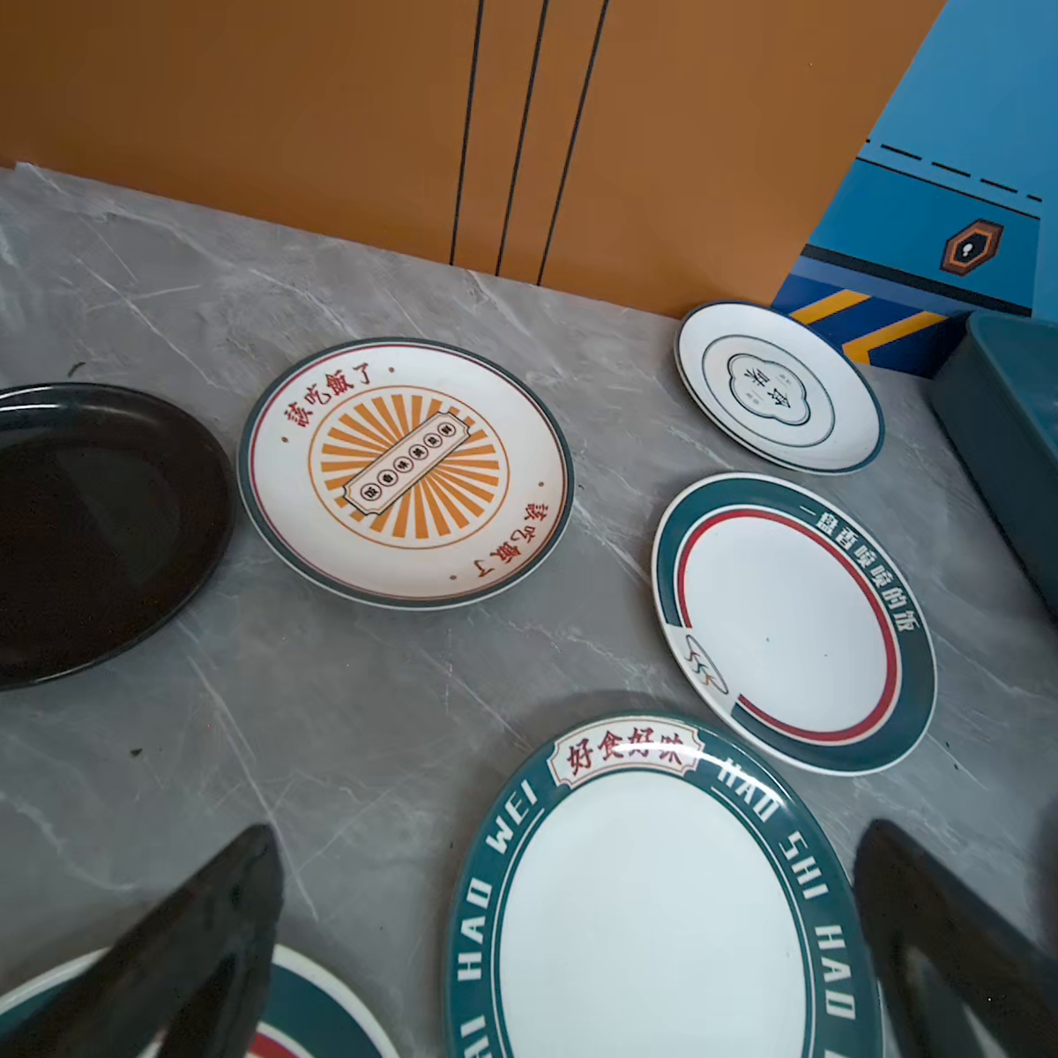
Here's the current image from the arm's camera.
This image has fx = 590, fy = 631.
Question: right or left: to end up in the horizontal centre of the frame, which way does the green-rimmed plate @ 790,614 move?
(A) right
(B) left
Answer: (B)

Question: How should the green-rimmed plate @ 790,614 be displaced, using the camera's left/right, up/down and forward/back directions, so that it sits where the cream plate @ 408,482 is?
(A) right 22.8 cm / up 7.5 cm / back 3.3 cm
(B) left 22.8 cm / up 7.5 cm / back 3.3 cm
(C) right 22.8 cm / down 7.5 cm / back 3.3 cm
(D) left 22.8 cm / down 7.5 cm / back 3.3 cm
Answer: (B)

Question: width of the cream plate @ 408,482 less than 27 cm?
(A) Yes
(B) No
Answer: (A)

